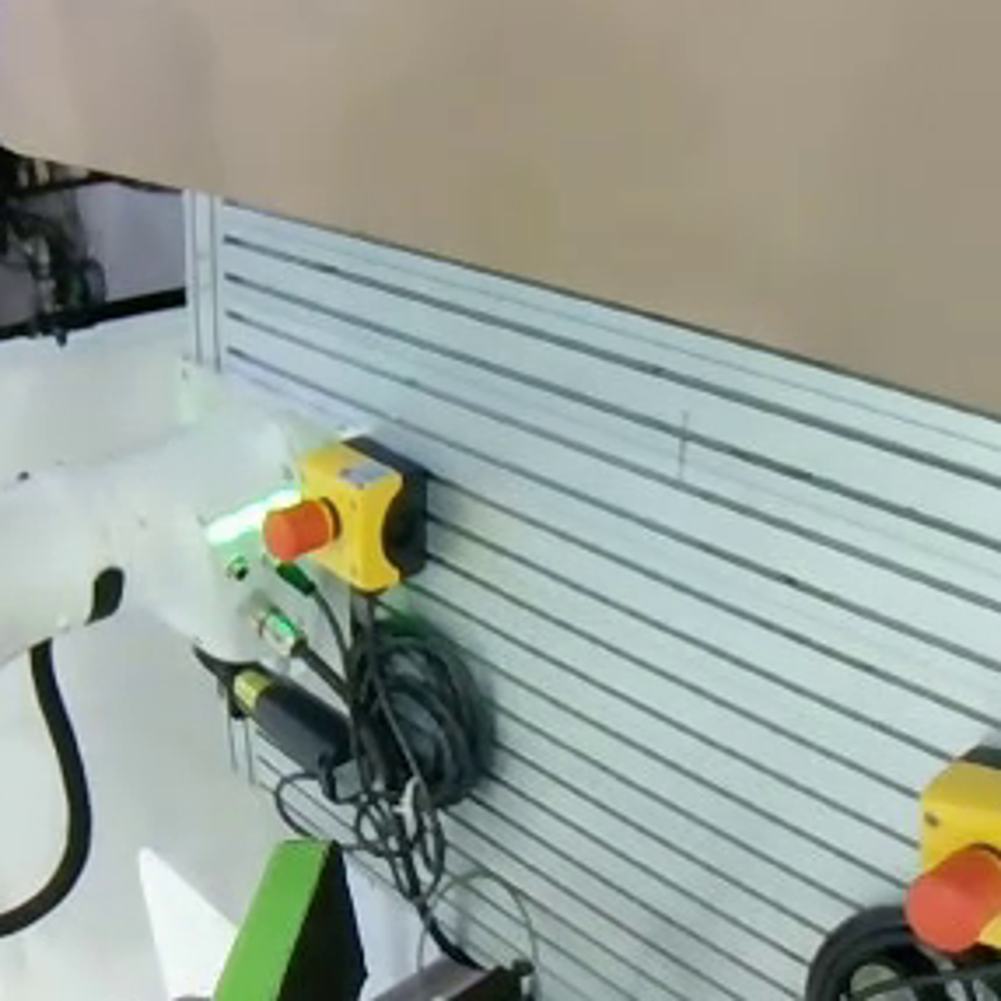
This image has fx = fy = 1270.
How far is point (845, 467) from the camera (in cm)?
62.0
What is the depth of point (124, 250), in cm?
259.6
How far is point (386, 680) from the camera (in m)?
0.898
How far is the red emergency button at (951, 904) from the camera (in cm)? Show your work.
Real size ≈ 5.0 cm
Endpoints: (919, 937), (998, 857)
Size in the image = √((998 − 919)² + (937 − 857)²) = 112 px
Distance = focal length × real size ÷ size in the image = 1270 × 5.0 ÷ 112 = 56.7 cm
